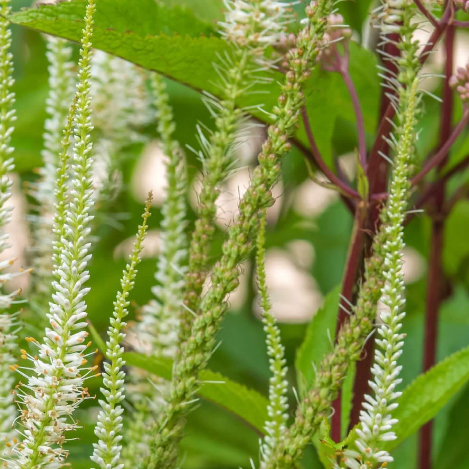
(1) Which is nearer to the camera, would you say: the blurred leaf seen at (320, 350) or the white flower seen at (109, 466)?
Solution: The white flower.
(2) Which is the more distant of the serrated green leaf seen at (199, 56) and the green flower stem seen at (229, 276)?
Solution: The serrated green leaf.
